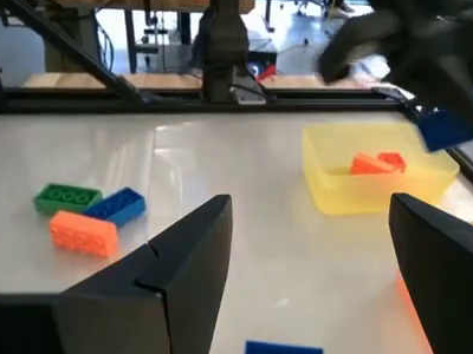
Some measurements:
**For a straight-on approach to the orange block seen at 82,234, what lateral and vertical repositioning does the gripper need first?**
Slide 0.212 metres to the left and 0.159 metres down.

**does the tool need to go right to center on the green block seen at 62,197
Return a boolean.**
false

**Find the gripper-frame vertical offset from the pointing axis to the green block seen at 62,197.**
The gripper's vertical error to the green block seen at 62,197, expressed in its own frame, is 0.149 metres down.

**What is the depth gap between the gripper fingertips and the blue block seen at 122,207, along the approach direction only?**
Still 0.281 metres.

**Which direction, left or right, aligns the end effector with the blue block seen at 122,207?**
Left, I think.

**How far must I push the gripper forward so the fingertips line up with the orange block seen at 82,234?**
0.230 metres or so.

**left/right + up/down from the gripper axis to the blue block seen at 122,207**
Aligning the claw with the blue block seen at 122,207 in the end effector's frame takes 0.191 metres to the left and 0.156 metres down.

